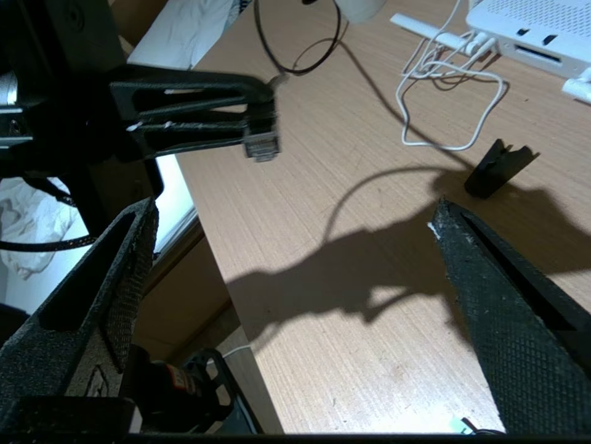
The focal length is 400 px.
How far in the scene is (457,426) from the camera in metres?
0.313

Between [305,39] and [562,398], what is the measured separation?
74.8 cm

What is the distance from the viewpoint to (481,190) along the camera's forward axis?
15.34 inches

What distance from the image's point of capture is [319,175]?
1.765ft

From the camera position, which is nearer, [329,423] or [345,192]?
[329,423]

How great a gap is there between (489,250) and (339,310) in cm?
33.5

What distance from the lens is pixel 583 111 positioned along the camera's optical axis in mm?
380

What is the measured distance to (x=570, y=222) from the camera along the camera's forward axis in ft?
1.121

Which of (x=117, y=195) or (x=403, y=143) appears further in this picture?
(x=403, y=143)

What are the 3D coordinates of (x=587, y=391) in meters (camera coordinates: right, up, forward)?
(0.048, -0.028, 0.070)

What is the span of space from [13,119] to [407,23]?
0.534 meters

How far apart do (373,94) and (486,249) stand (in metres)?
0.489

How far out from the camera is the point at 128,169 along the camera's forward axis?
180 millimetres

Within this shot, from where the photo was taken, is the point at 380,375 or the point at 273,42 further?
the point at 273,42

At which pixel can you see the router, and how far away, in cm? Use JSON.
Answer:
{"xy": [565, 31], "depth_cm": 38.9}

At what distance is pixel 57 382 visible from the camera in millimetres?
64

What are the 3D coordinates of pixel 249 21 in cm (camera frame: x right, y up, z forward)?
(-10.9, 46.5, 91.9)

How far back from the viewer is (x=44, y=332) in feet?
0.239
